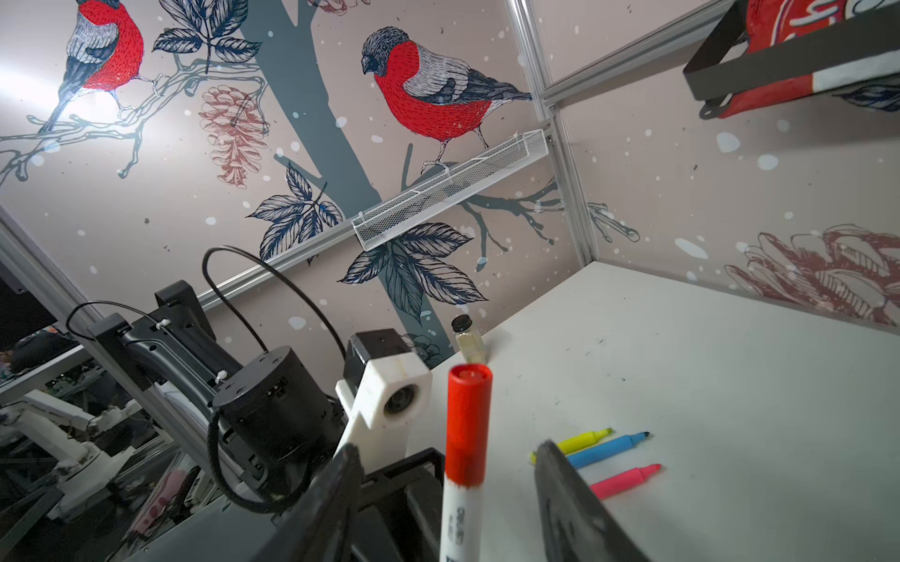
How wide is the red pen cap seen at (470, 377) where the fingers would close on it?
1.4 centimetres.
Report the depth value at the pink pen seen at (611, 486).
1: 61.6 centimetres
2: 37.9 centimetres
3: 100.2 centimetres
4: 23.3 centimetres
2
